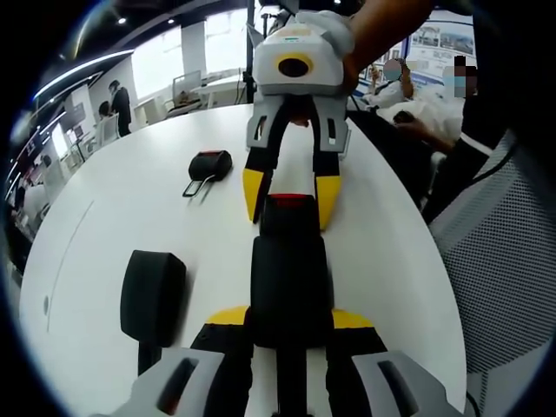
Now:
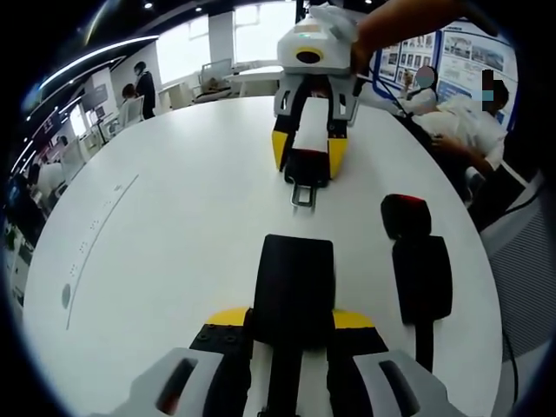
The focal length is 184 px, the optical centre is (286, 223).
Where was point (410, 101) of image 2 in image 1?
[377, 95]
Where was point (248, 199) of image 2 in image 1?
[154, 212]
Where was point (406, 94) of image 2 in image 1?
[374, 89]
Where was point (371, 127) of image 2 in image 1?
hidden
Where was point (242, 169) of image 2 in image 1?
[159, 186]
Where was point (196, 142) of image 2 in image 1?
[138, 164]
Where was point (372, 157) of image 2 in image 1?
[285, 154]
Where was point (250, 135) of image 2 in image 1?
[178, 151]
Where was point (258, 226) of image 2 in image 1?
[153, 235]
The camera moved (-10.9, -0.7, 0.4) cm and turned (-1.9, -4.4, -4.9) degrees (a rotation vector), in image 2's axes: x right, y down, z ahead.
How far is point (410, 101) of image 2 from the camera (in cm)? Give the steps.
Match in image 1: (377, 95)
Lens distortion: too large to triangulate
Depth by eye: about 109.7 cm
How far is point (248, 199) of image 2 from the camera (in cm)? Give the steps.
Match in image 1: (154, 212)
Lens distortion: too large to triangulate
Depth by eye: about 19.6 cm
